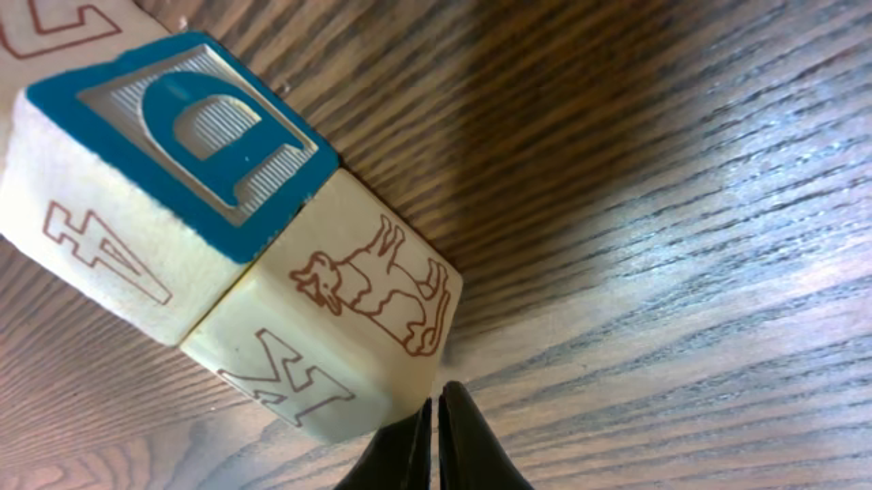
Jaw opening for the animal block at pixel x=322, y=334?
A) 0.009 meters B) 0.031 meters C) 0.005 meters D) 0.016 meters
B) 0.031 meters

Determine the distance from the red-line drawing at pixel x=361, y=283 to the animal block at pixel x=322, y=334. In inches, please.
0.4 inches

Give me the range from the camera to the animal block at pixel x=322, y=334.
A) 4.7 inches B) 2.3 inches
B) 2.3 inches

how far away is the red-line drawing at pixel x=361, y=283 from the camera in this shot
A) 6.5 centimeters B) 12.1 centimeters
A) 6.5 centimeters

